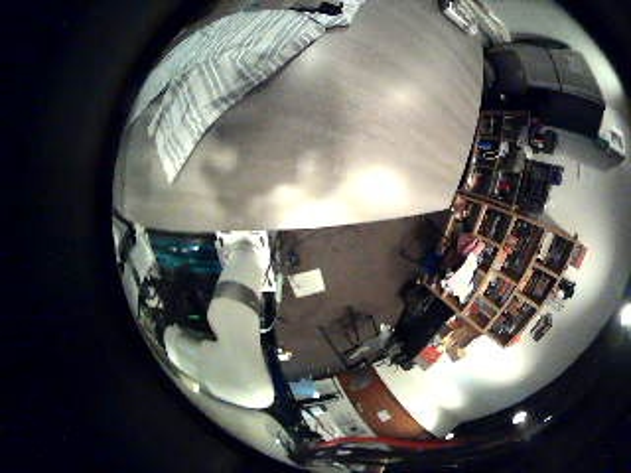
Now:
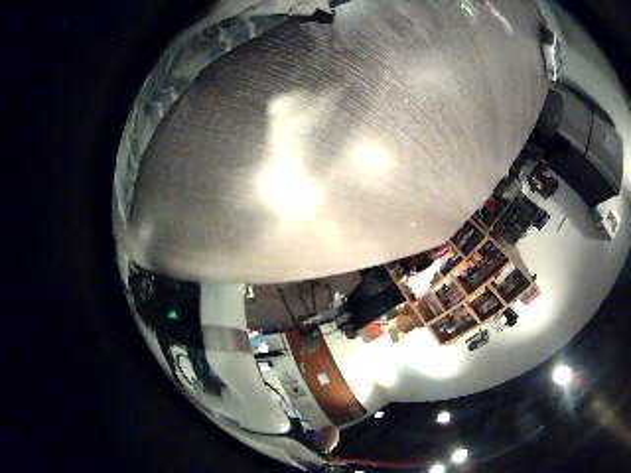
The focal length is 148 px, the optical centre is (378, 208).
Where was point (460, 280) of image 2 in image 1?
[504, 272]
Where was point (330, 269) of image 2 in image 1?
[326, 215]
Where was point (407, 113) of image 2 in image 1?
[337, 93]
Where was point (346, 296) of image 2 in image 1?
[392, 327]
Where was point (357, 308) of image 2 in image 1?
[407, 335]
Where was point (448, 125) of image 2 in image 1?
[369, 92]
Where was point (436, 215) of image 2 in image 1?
[408, 164]
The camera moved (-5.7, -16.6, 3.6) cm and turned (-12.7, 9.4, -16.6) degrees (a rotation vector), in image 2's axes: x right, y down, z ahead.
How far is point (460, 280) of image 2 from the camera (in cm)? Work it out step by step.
Same point in image 1: (504, 272)
Lens distortion: too large to triangulate
Depth by eye ≈ 165.4 cm
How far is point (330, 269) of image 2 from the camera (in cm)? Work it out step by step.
Same point in image 1: (326, 215)
Lens distortion: small
With the camera's turn undone = (326, 215) rotated by (12.7, -9.4, 16.6) degrees = (300, 161)
Disparity in y = 161 - 269 = -108 px
Pixels from centre = 161 - 208 = -47 px
Depth = (focal length × move down - pixels from centre × move ahead) / disparity = (148 × (-16.6) - (-47) × 3.6) / (-108) = (-2456.8 - (-169.2)) / (-108) = -2287.6 / (-108) = 21.2 cm
